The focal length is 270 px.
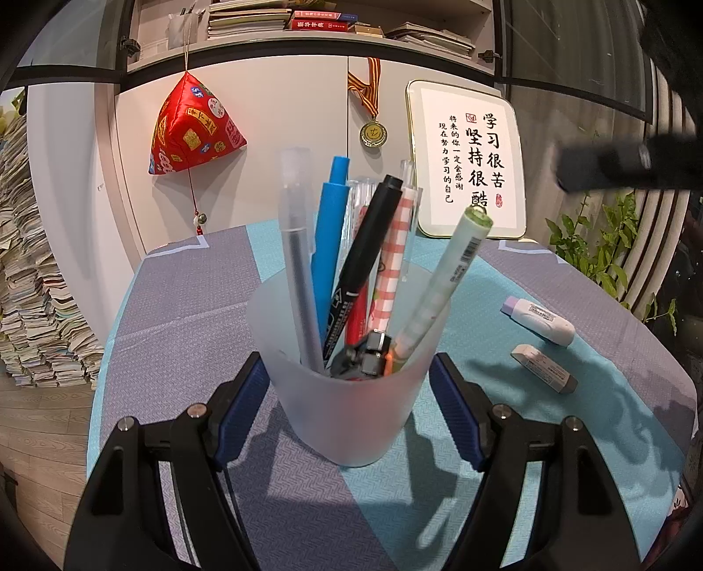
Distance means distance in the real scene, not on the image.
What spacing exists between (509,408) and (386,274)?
7.0 cm

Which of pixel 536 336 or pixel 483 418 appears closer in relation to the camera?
pixel 483 418

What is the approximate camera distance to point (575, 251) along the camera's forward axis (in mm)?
455

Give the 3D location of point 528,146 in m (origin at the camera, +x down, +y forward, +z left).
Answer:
(-0.464, 0.662, -0.582)

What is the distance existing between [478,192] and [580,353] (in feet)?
0.845

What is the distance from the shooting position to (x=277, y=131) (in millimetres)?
483

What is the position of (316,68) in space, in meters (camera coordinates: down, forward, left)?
(-0.461, 0.428, 0.078)

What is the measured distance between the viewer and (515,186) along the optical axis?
34.4 cm

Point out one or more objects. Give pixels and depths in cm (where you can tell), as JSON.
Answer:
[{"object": "frosted plastic cup", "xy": [351, 395], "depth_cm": 8.0}, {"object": "plant", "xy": [607, 283]}, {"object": "beige eraser", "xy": [545, 368], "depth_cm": 16.3}, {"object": "black marker", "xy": [364, 259], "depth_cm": 10.0}, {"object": "framed calligraphy board", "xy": [468, 162], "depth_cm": 33.1}]

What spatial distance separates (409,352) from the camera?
9.7 centimetres

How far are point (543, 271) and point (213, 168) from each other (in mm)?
621

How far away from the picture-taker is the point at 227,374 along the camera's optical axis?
0.170 metres

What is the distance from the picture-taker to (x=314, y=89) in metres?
0.456

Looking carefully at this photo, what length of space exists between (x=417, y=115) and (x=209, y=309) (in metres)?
0.352

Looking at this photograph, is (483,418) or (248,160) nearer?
(483,418)

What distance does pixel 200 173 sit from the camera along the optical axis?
467 mm

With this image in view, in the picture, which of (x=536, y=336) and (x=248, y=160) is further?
(x=248, y=160)

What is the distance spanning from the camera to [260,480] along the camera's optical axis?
0.370 ft
